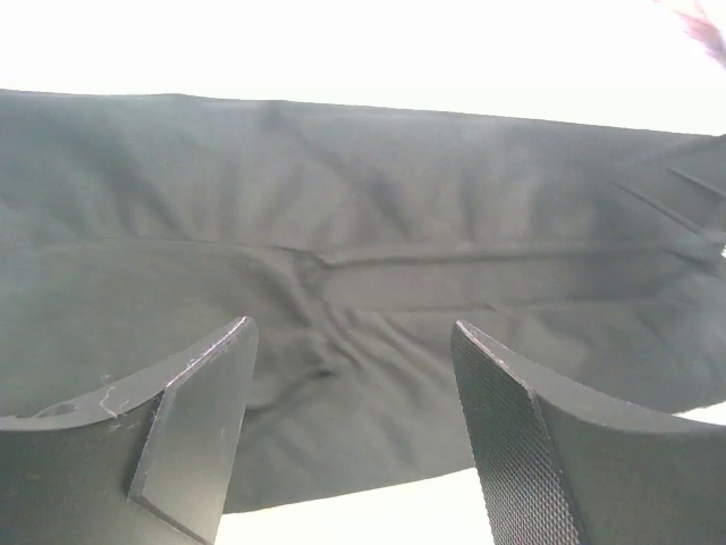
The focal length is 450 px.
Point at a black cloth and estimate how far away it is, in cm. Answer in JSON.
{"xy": [162, 218], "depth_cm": 23.0}
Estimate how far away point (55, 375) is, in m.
0.20
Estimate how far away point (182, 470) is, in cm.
9.0
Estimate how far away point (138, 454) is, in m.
0.07
